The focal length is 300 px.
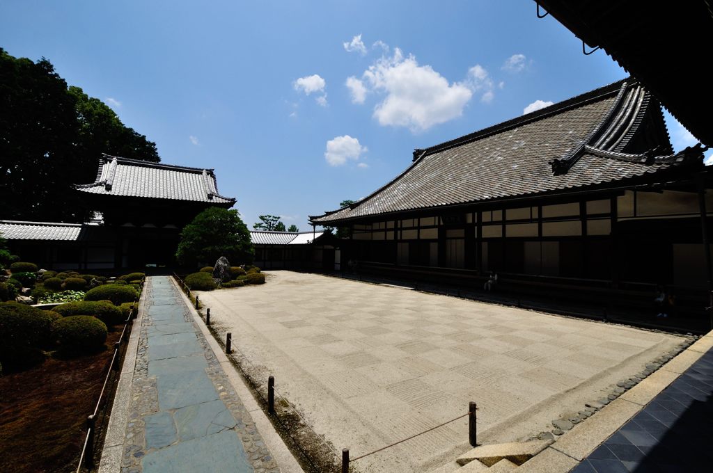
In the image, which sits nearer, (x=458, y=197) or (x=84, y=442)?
(x=84, y=442)

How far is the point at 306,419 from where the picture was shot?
449cm

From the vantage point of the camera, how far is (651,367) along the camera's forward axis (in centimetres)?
627

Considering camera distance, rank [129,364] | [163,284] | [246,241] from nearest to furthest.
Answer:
[129,364] < [163,284] < [246,241]

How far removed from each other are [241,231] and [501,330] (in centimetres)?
1966

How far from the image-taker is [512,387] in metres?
5.48

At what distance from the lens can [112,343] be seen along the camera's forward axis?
326 inches

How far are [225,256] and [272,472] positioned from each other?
20.4 metres

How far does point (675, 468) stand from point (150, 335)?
10.7 m

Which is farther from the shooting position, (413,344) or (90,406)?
(413,344)

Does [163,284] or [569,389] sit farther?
[163,284]

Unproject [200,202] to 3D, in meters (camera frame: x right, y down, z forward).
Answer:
(-14.64, -3.18, 28.59)

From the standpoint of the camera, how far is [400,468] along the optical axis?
136 inches

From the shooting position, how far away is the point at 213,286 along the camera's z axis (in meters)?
17.9

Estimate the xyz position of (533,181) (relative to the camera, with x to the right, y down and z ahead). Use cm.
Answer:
(789, -247, 1359)

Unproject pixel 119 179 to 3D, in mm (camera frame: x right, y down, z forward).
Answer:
(-21651, -5182, 27766)

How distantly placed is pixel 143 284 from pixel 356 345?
17.0 m

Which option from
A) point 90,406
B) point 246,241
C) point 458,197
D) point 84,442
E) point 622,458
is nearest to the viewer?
point 622,458

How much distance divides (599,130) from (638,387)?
1382 cm

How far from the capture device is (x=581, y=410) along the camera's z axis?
4.66 meters

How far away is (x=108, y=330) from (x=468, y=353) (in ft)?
34.8

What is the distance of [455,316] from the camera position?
10.9 m

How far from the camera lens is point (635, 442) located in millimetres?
3439
